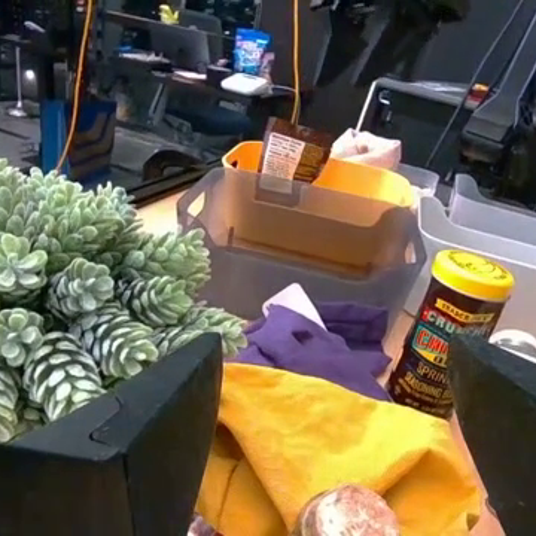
If the camera's far clipping plane were pulled steadily inward, which of the brown foil packet seen at 295,155 or the plant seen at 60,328 would get clipped first?
Answer: The brown foil packet
If a hand at the photo's centre retreats from the plant, does it go right or left?
Answer: Right
A gripper sweeps horizontally across the image from the right edge to the left edge. Which does it pass first, the brown foil packet seen at 295,155 or the plant?
Answer: The brown foil packet
Which side of the image centre is crowded by the yellow-topped tin seen at 468,273, right or left?
Answer: Right
A scanner reads this picture one horizontal line at a time, beginning with the top line. Which of the brown foil packet seen at 295,155 or the plant does it reach first?
Answer: The brown foil packet
